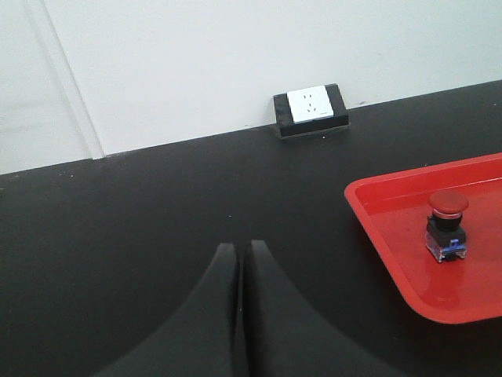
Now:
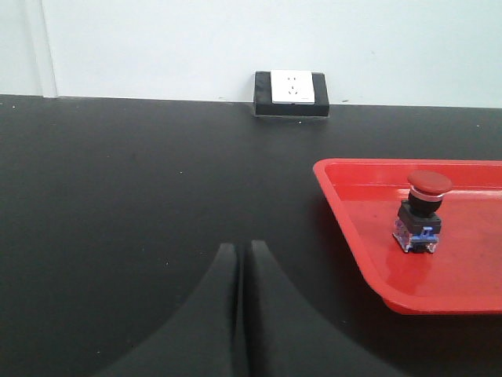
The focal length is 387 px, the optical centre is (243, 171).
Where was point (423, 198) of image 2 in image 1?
[445, 217]
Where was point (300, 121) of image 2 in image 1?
[323, 136]
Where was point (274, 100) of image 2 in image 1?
[295, 121]
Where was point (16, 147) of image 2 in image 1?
[87, 217]
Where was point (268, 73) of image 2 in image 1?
[285, 95]
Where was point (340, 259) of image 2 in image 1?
[382, 279]
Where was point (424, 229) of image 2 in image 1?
[451, 242]
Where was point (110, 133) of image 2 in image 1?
[160, 185]
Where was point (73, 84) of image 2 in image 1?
[115, 142]
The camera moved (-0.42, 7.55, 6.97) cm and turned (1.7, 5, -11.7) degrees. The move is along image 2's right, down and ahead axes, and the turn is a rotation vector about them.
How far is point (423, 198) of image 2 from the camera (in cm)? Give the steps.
Same point in image 1: (445, 217)
Lens distortion: small
Corrected for the turn = (445, 217) rotated by (-1.7, -5, 11.7) degrees = (391, 262)
Parallax in y = 262 - 198 = 64 px
Pixels from centre = 262 - 171 = 91 px
Depth = (focal length * move down - pixels from centre * move ahead) / parallax = (387 * 7.55 - 91 * 6.97) / 64 = (2921.85 - 634.27) / 64 = 2287.58 / 64 = 35.7 cm
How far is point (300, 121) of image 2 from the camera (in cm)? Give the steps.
Same point in image 1: (323, 136)
Lens distortion: small
Corrected for the turn = (323, 136) rotated by (-1.7, -5, 11.7) degrees = (293, 161)
Parallax in y = 161 - 121 = 40 px
Pixels from centre = 161 - 171 = -10 px
Depth = (focal length * move down - pixels from centre * move ahead) / parallax = (387 * 7.55 - (-10) * 6.97) / 40 = (2921.85 - (-69.7)) / 40 = 2991.55 / 40 = 74.8 cm
